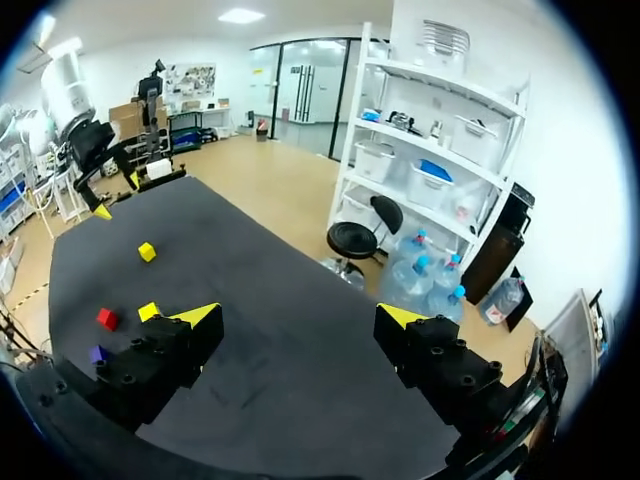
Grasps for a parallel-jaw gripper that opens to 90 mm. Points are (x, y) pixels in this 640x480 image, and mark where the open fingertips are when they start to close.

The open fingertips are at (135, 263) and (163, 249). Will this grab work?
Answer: Yes

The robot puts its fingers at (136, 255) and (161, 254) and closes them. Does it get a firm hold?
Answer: Yes

